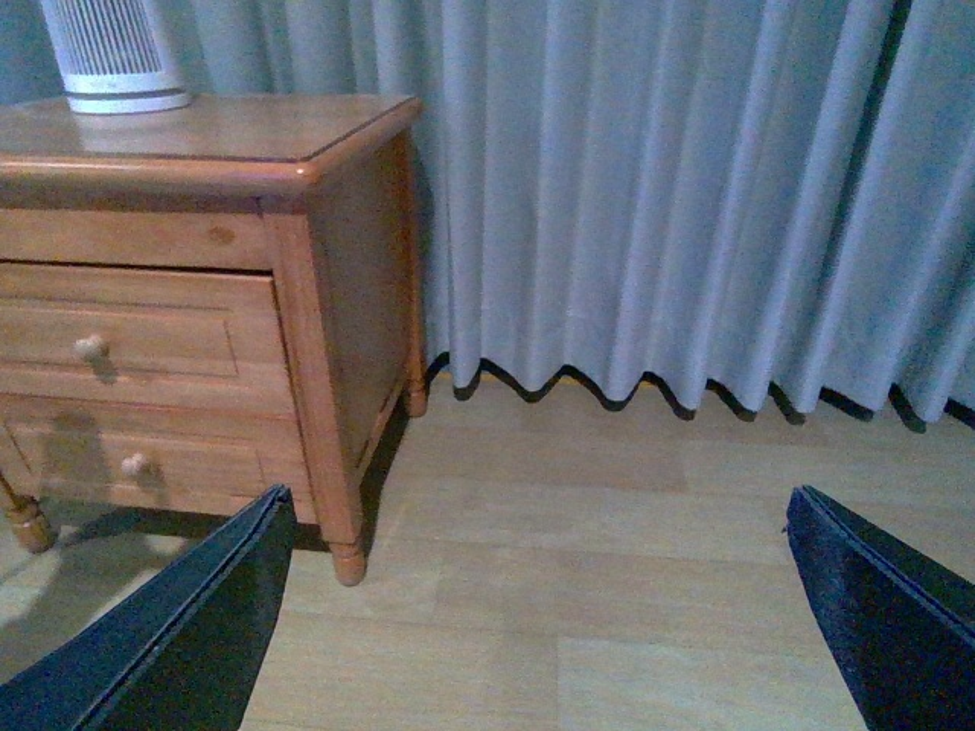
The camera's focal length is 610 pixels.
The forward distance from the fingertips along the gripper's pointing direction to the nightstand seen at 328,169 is 41 cm.
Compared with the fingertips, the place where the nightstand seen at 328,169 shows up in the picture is higher.
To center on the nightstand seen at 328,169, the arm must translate left.
